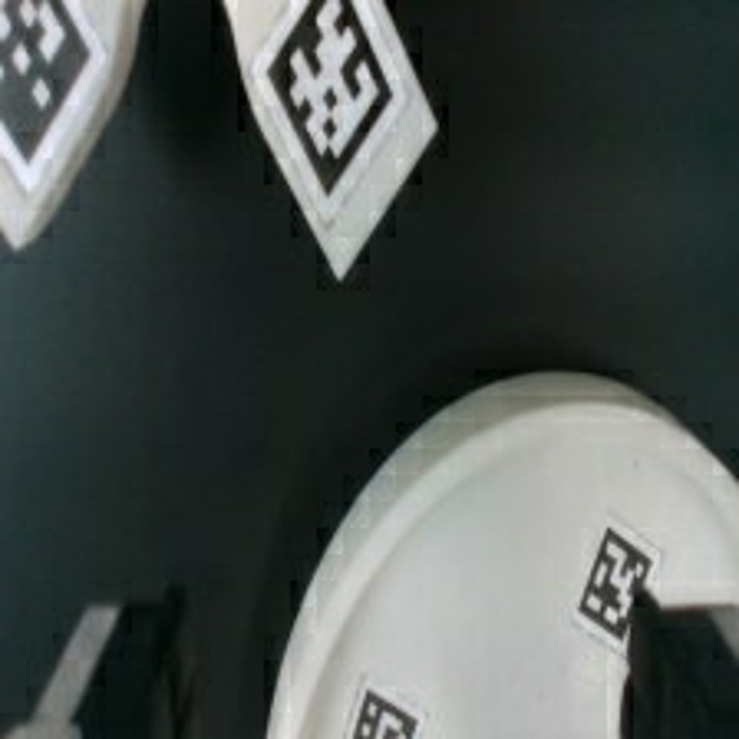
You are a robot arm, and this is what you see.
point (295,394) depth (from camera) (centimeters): 16.6
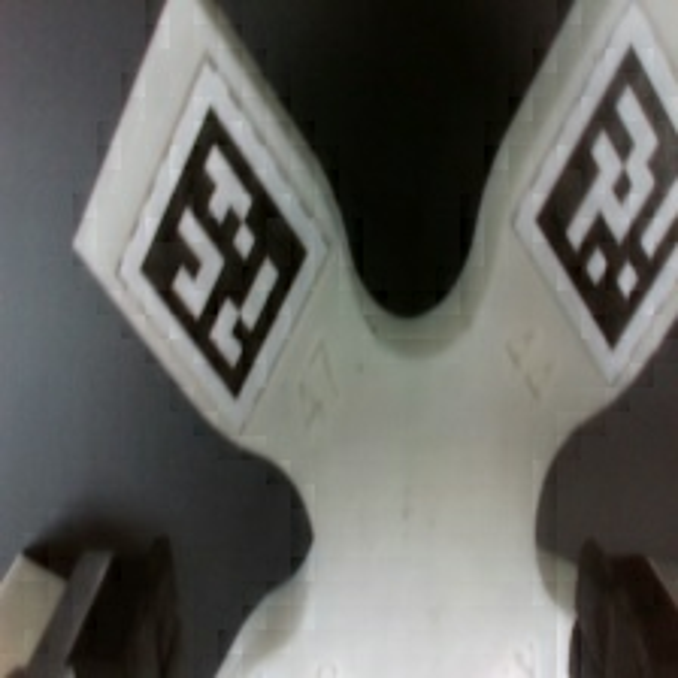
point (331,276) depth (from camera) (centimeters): 8.0
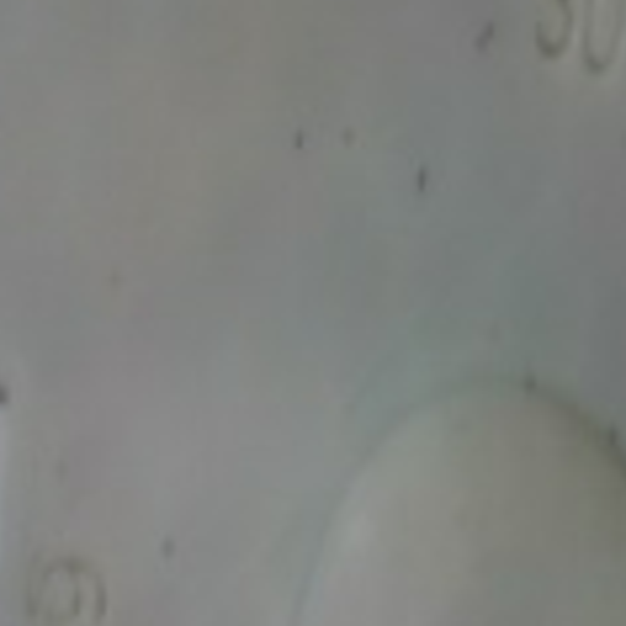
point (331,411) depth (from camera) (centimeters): 8.5
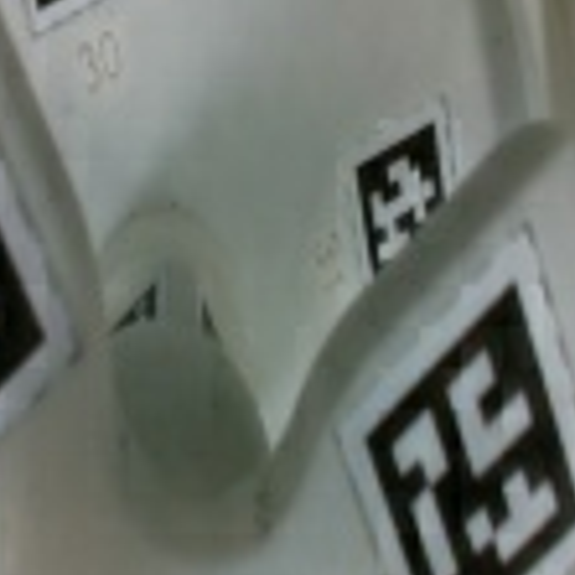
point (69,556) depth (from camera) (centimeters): 8.9
